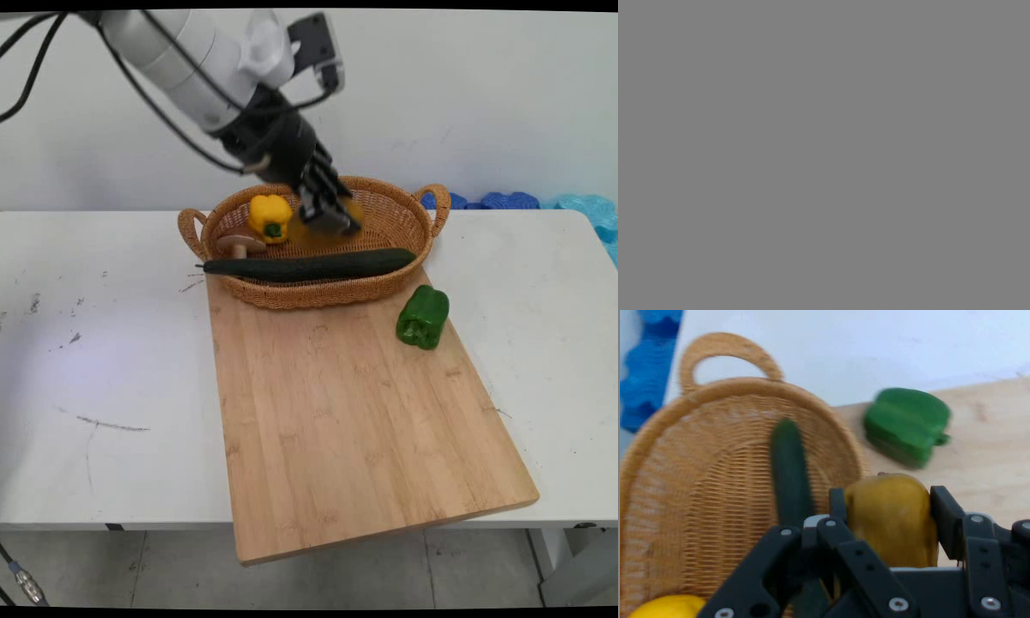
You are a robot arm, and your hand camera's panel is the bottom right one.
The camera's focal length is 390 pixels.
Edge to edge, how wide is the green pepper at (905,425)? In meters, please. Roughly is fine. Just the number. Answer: 0.08
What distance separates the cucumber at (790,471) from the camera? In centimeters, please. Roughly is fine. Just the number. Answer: 40
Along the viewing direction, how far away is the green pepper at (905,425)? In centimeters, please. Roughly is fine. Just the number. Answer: 38
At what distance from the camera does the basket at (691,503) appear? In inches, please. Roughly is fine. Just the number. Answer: 18
